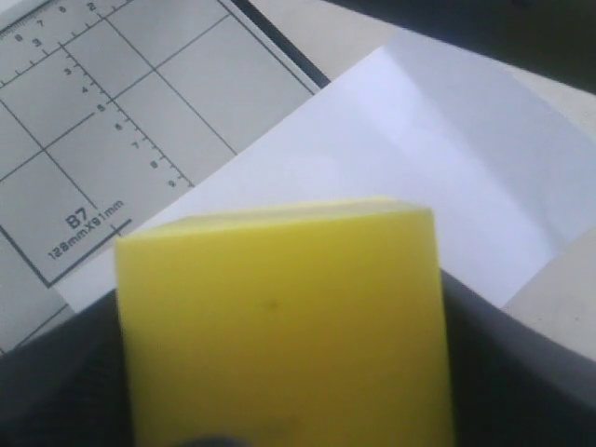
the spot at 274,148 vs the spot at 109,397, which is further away The spot at 274,148 sits farther back.
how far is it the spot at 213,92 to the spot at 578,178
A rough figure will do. My estimate is 147 millimeters.
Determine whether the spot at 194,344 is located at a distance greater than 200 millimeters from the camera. No
